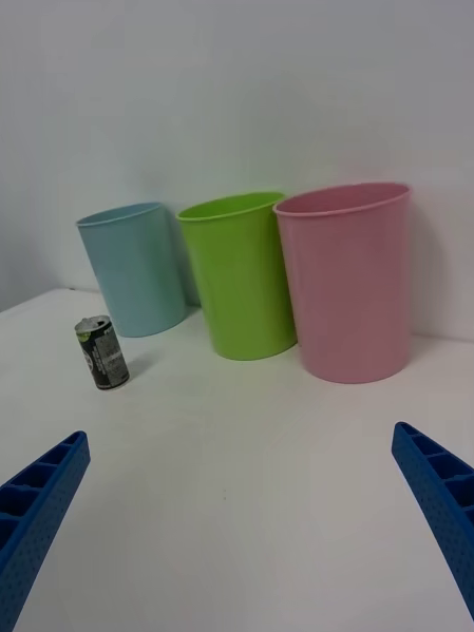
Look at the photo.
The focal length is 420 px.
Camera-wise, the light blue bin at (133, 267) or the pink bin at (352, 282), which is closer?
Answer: The pink bin is nearer.
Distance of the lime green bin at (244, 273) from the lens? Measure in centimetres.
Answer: I'd estimate 53.8 cm.
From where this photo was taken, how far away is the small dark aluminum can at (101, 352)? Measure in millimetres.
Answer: Its depth is about 586 mm.
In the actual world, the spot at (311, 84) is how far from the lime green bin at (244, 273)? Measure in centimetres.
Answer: I get 24.1 cm.
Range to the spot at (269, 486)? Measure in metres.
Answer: 0.395 m.
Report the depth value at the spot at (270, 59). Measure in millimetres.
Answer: 511 mm or so.
